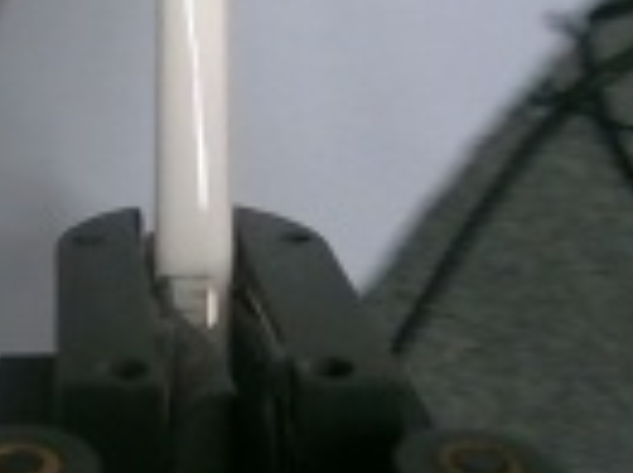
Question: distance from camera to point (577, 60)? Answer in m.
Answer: about 0.899m

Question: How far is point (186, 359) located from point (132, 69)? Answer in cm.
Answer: about 5.4cm

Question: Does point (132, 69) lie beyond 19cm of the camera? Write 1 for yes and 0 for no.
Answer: 0

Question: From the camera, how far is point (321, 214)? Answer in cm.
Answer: about 14.1cm

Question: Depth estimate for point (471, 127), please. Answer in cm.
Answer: about 14.8cm

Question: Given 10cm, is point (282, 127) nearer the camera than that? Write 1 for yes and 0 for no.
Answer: 0

